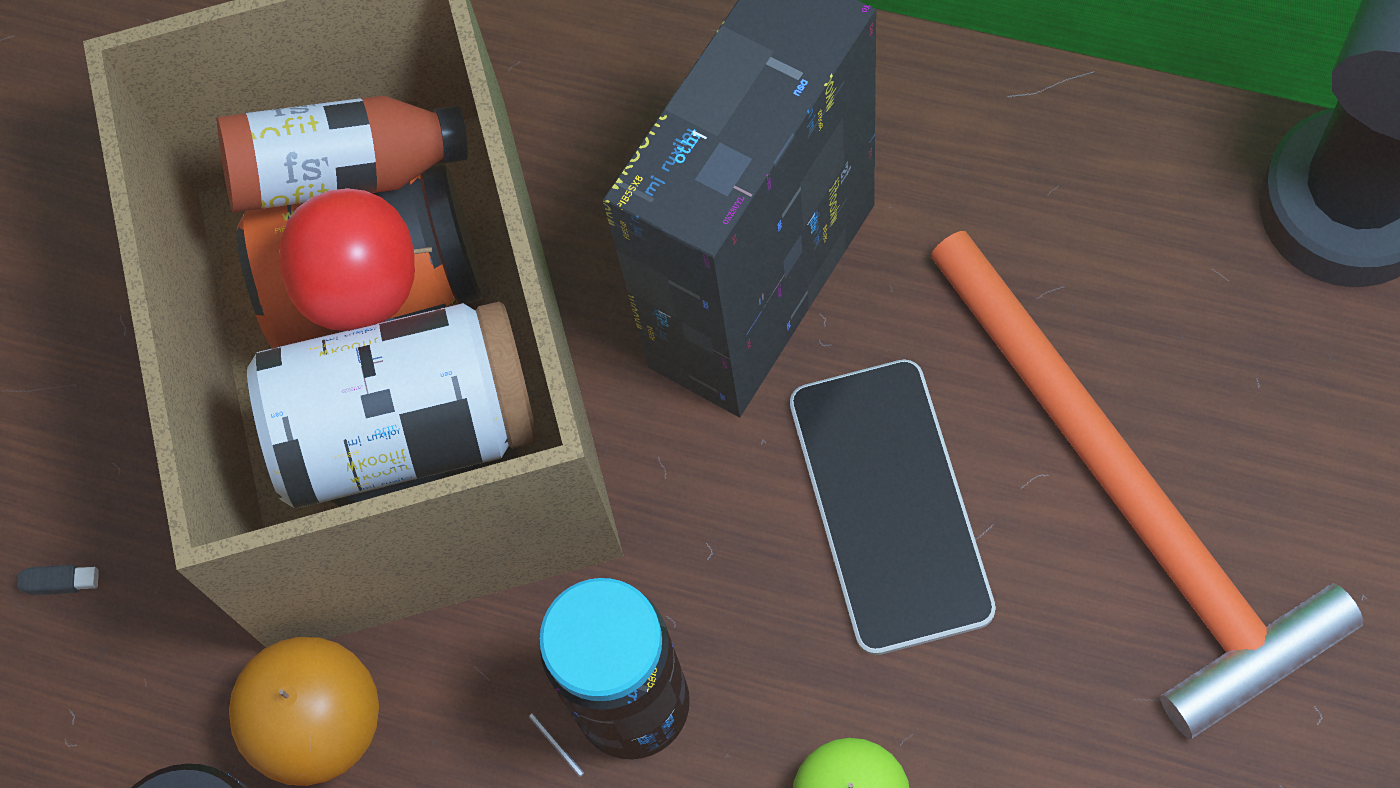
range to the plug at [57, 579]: 1136 millimetres
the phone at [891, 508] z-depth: 1118 millimetres
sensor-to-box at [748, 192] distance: 959 millimetres
